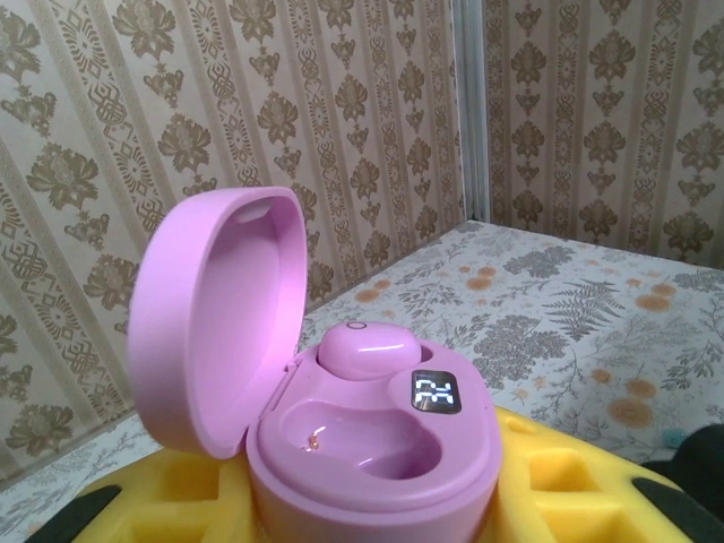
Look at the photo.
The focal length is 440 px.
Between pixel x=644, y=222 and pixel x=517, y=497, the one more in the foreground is pixel x=517, y=497.
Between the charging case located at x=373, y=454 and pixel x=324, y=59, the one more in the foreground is the charging case located at x=373, y=454.
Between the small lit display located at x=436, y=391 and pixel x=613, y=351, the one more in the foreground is the small lit display located at x=436, y=391.
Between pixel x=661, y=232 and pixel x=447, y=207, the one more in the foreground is pixel x=661, y=232.
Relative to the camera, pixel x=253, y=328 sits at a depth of 4 inches.
